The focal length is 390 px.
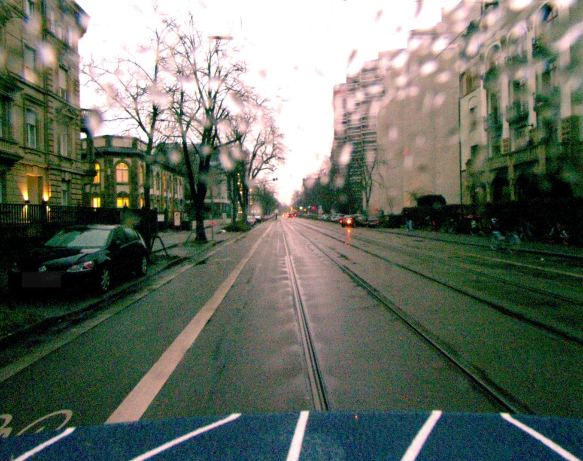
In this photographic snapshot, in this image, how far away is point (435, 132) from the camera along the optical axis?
4958 cm

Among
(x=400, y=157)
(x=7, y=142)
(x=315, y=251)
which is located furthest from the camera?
(x=400, y=157)

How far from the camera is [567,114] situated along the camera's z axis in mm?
22030

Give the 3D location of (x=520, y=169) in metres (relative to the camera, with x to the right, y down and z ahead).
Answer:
(14.69, -3.90, 24.36)

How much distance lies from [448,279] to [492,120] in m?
26.2

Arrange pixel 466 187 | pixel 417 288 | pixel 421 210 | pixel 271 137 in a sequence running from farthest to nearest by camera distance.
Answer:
pixel 271 137 > pixel 466 187 > pixel 421 210 > pixel 417 288

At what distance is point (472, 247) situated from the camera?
1736cm

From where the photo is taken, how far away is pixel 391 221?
3958 cm

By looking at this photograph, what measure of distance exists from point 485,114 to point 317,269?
88.3 ft

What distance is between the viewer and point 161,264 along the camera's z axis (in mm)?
13480

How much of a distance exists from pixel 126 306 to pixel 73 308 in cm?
101

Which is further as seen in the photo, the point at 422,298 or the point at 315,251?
the point at 315,251

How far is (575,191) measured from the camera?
2176cm

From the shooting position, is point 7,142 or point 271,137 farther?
point 271,137

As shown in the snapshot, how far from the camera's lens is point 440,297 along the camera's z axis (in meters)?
7.39

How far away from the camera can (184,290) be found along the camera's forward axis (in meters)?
9.32

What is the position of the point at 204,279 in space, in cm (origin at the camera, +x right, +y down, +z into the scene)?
(-236, 131, 1083)

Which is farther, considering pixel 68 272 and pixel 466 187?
pixel 466 187

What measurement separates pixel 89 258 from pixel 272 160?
49661 millimetres

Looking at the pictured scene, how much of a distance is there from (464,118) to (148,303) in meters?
35.7

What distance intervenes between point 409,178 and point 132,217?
43.0 meters

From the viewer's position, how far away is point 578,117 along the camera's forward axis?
2155 centimetres

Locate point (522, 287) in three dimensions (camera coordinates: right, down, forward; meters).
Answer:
(4.96, 1.22, 8.25)
